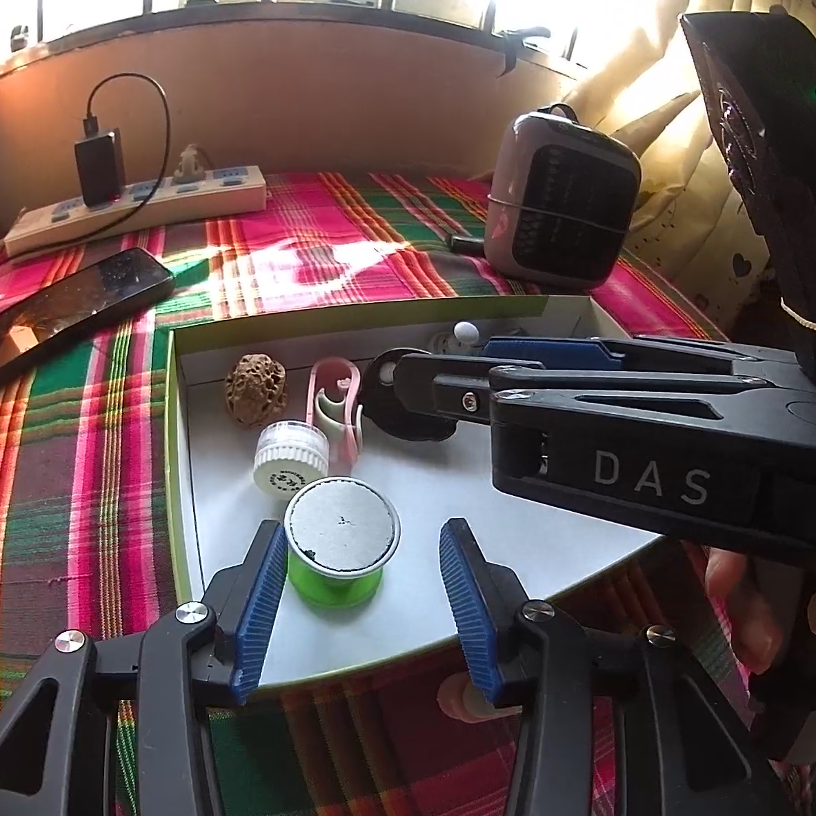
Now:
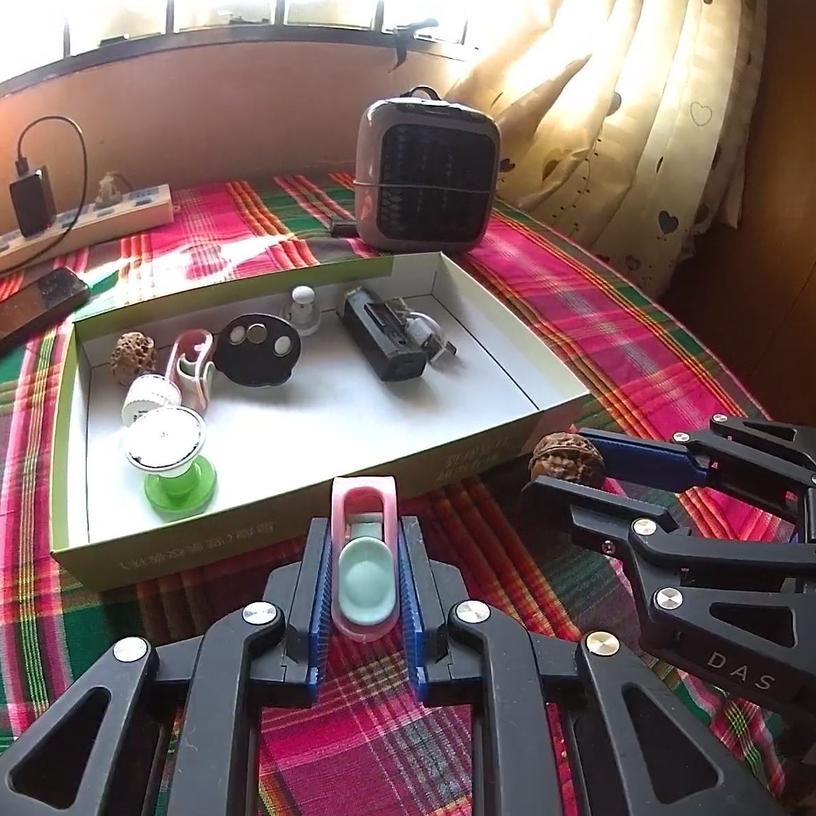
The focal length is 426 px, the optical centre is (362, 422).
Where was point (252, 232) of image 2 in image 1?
[363, 235]
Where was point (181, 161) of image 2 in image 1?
[268, 143]
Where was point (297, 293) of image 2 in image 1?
[460, 330]
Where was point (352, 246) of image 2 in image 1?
[477, 267]
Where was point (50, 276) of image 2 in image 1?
[120, 256]
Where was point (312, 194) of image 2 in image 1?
[416, 198]
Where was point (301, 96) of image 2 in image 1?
[404, 91]
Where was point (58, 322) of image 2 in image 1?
[135, 317]
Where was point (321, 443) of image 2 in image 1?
[492, 519]
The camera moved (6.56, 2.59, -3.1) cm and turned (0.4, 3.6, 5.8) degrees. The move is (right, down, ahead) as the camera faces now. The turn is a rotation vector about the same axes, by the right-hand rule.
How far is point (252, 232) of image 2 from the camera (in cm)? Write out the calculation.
In image 1: (363, 235)
Lens distortion: too large to triangulate
Depth by eye ≈ 35.5 cm
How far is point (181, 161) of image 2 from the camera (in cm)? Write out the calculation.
In image 1: (268, 143)
Lens distortion: too large to triangulate
Depth by eye ≈ 44.4 cm
